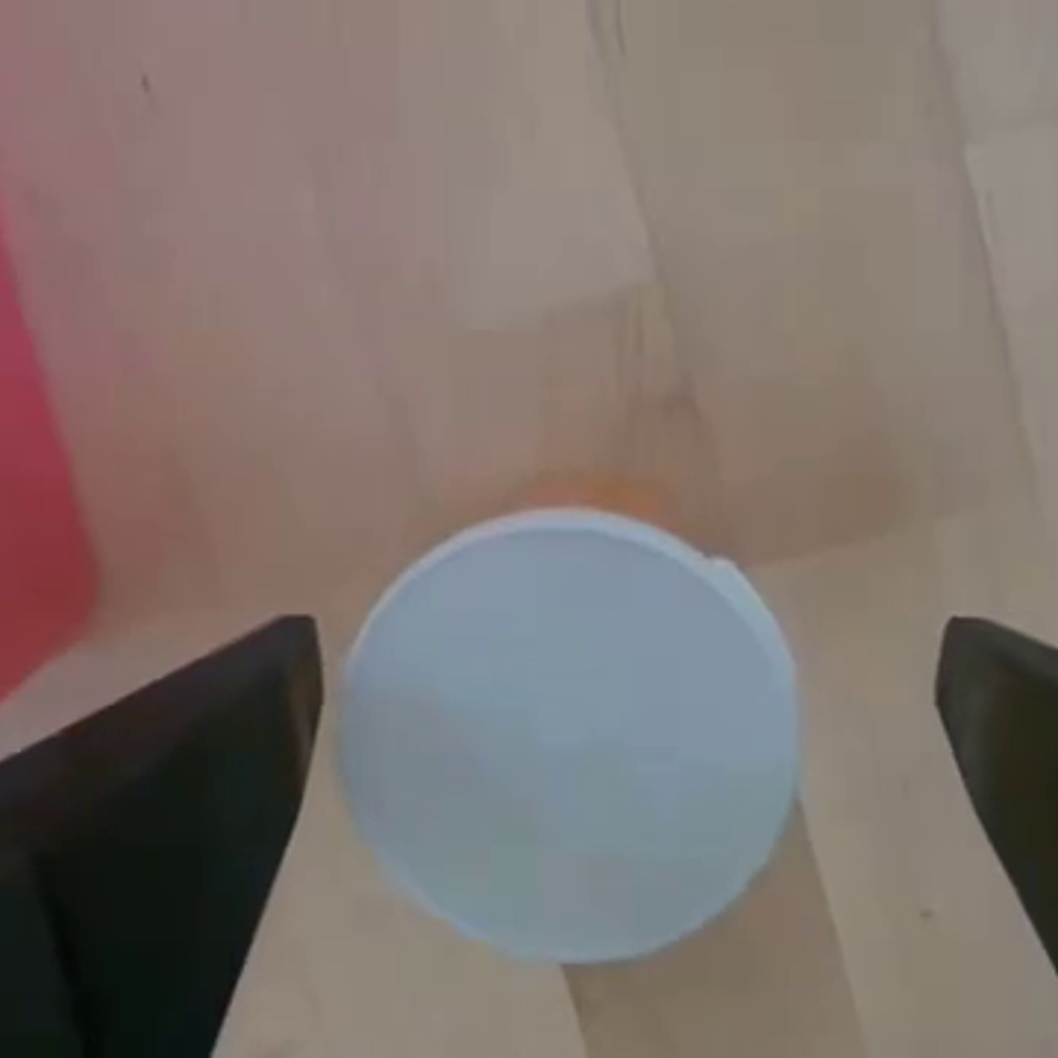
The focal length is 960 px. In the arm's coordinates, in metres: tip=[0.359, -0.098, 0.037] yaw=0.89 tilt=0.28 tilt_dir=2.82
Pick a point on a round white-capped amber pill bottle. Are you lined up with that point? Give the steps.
Round white-capped amber pill bottle: pixel (574, 733)
Spot straight below the gripper: (627, 688)
Error right in the picture ≈ -0.005 m
Error up in the picture ≈ 0.000 m
Picture right, in the arm's axes = (cos(yaw), sin(yaw)) = (cos(0.89), sin(0.89)) = (0.629, 0.777)
Picture up, in the arm's axes = (-sin(yaw), cos(yaw)) = (-0.777, 0.629)
Move = error right × picture right + error up × picture up = -0.005 × (0.629, 0.777) + 0.000 × (-0.777, 0.629) = (-0.003, -0.004) m
New position = tip + move = (0.359, -0.098) + (-0.003, -0.004) = (0.356, -0.102) m
Distance to move = √((-0.003)² + (-0.004)²) = 0.005 m
Lined up (within 0.02 m)? 0.005 < 0.02, so yes
